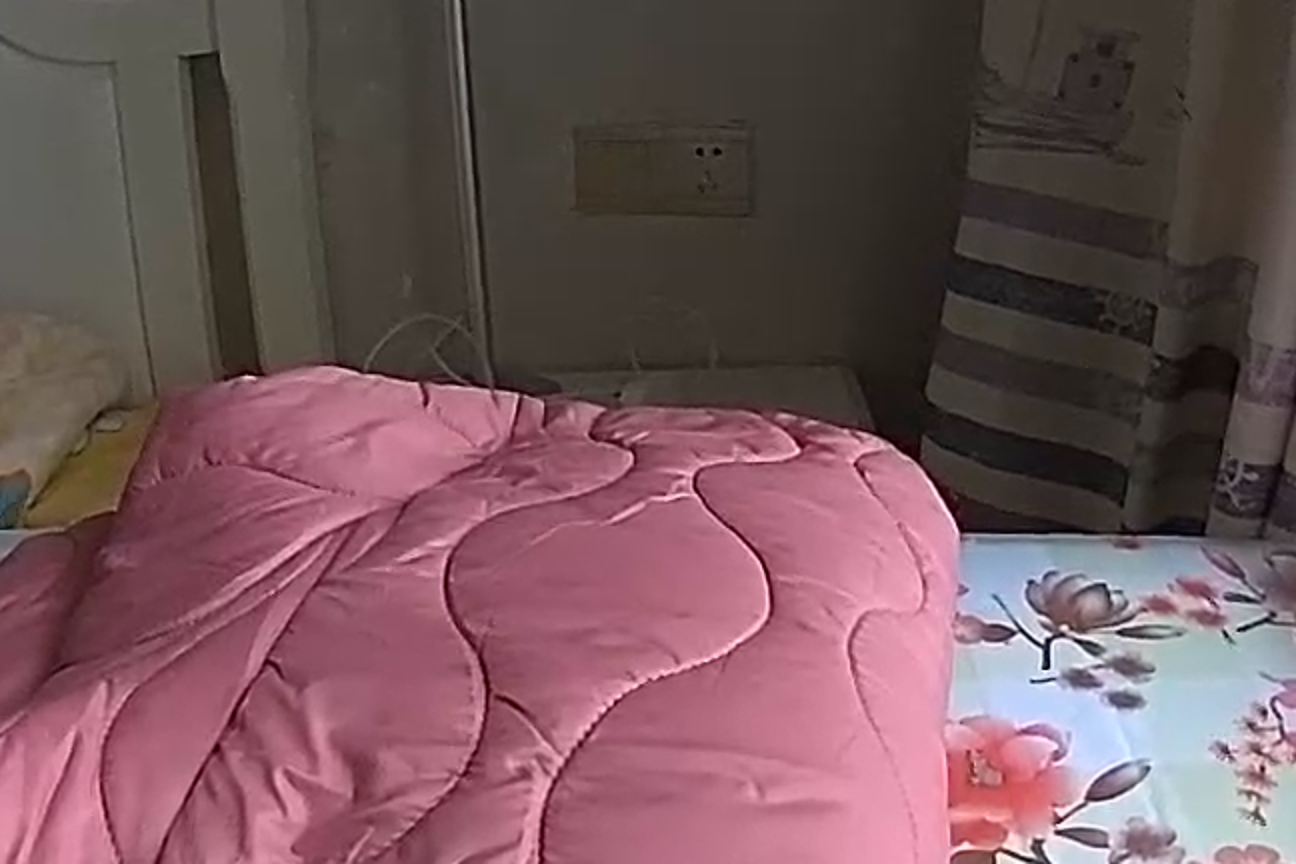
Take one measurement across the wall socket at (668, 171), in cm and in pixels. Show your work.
Real size ≈ 17.3 cm
Edge pixels: (575, 171), (751, 171)
Size in pixels = 751 - 575 = 176 px
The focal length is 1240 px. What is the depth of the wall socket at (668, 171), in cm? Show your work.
Distance from the camera = focal length · real size / size in pixels = 1240 · 17.3 / 176 = 121.9 cm
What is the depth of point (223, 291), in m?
1.208
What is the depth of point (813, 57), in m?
1.120
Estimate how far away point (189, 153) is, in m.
1.135
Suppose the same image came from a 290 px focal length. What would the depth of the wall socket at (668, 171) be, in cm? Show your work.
Distance from the camera = focal length · real size / size in pixels = 290 · 17.3 / 176 = 28.5 cm
